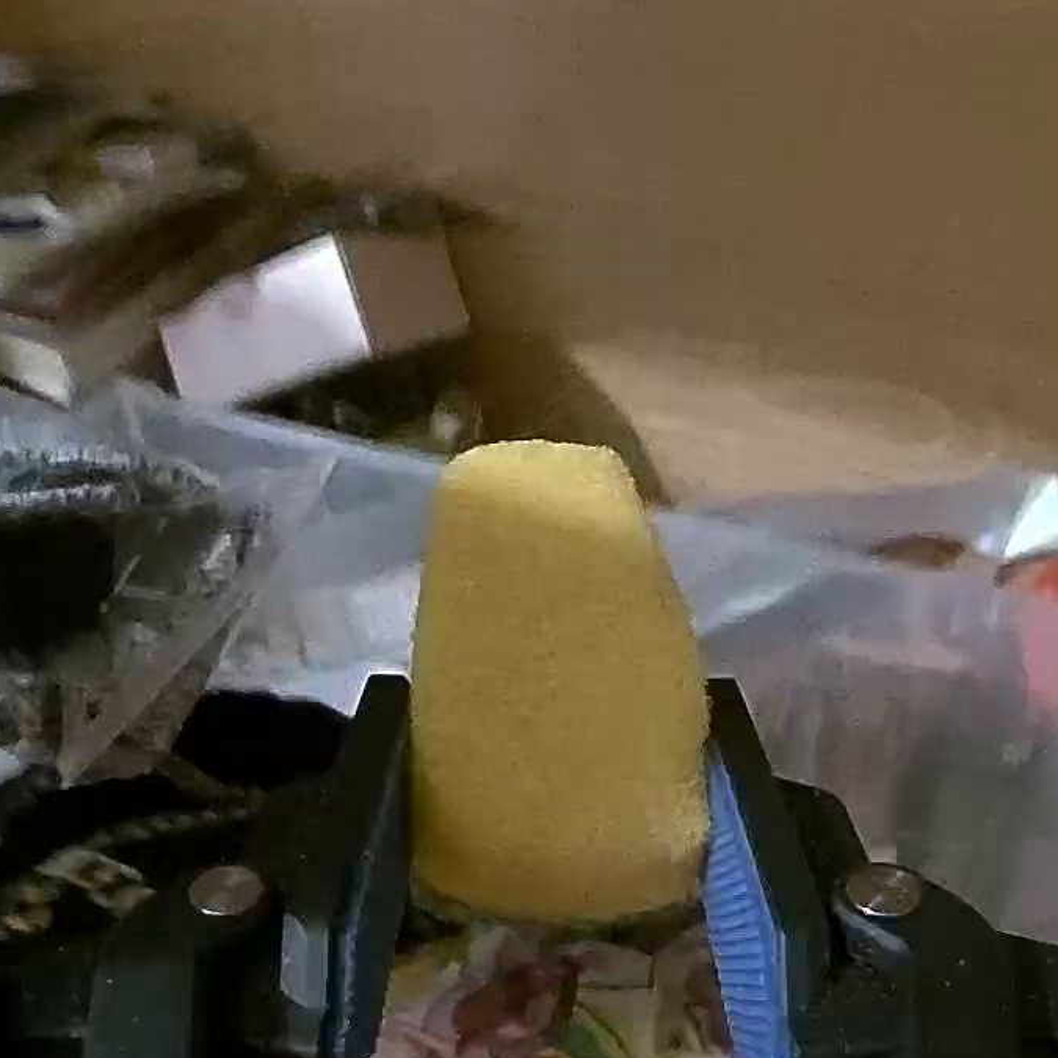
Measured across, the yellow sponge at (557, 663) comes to 3.5 cm.
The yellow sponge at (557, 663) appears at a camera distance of 11.7 cm.
